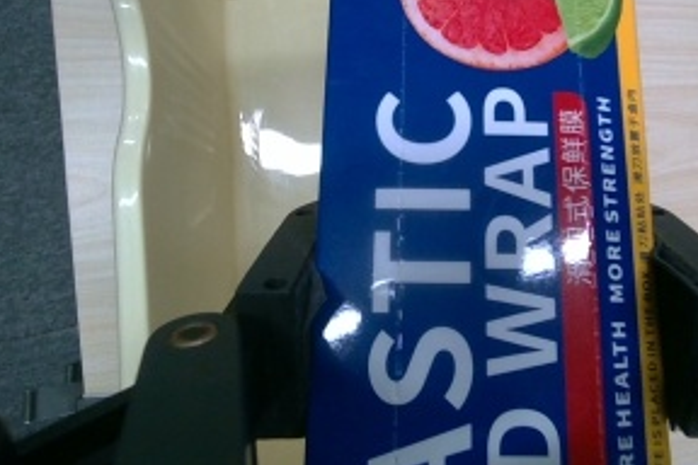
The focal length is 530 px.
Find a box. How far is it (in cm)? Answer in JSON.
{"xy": [488, 376], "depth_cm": 7.9}
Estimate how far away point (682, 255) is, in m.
0.081
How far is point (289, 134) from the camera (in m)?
0.342
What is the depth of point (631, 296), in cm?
8.3
